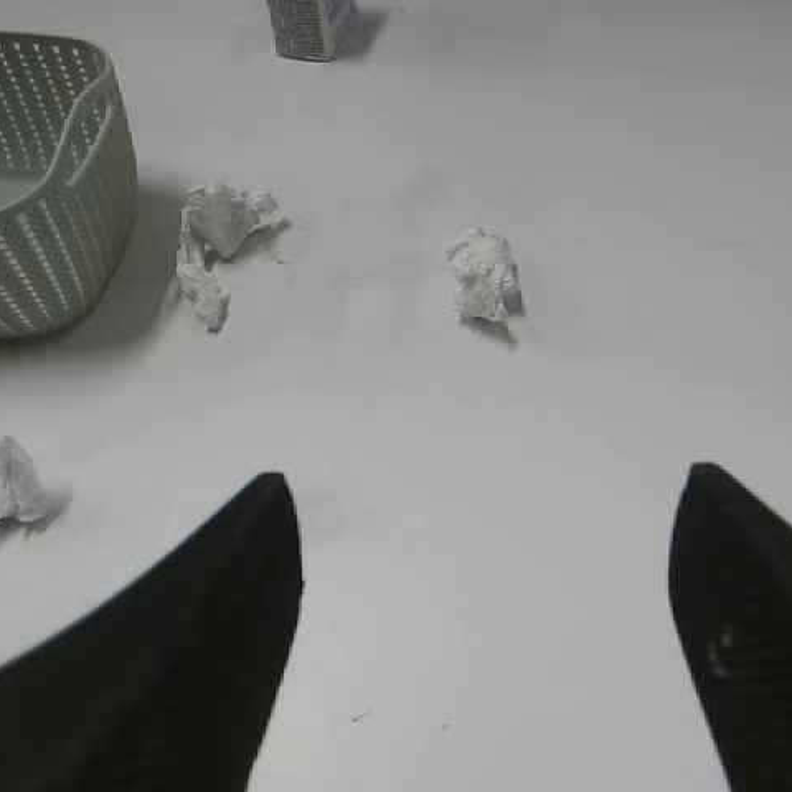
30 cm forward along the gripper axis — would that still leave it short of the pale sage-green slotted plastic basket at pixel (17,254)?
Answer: No
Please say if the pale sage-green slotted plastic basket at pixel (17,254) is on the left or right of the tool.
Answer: Left, I think.
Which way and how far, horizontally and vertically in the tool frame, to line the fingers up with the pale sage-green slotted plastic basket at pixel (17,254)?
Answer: You'd move 19.7 cm to the left and 2.8 cm down.
